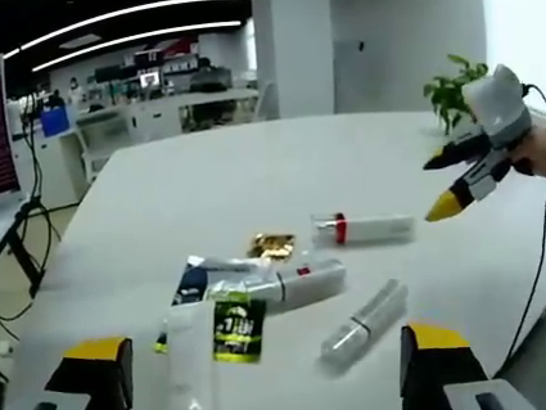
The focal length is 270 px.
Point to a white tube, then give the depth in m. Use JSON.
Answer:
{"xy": [190, 392], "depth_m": 0.190}

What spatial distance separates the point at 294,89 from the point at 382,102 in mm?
1115

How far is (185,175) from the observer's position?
68.6cm

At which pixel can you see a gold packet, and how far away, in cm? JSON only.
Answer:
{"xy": [271, 244], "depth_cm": 41.3}

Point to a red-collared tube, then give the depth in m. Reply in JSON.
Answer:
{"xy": [364, 229], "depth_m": 0.392}

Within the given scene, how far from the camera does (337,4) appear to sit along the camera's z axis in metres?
3.049

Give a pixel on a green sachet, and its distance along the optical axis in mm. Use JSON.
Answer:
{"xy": [238, 329], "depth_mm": 276}

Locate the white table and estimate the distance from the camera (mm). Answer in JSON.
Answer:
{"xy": [229, 174], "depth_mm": 675}

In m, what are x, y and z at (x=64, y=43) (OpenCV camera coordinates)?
(-4.381, -3.494, 3.750)

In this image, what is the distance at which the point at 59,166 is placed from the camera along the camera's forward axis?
1937 mm

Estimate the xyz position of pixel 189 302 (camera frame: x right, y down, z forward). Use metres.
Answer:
(-0.101, 0.119, 0.307)

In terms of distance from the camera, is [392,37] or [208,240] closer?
[208,240]

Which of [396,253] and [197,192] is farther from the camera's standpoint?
[197,192]

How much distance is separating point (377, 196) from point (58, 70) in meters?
6.731

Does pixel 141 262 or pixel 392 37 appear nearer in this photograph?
pixel 141 262

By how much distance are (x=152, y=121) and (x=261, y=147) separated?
1.714 metres

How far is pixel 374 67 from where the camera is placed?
9.558 feet

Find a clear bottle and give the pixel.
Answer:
(364, 321)

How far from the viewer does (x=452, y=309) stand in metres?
0.269

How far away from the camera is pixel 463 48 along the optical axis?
1.772 m

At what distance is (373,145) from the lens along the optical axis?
2.723ft

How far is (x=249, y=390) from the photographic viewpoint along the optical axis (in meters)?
0.214

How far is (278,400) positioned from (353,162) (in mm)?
613
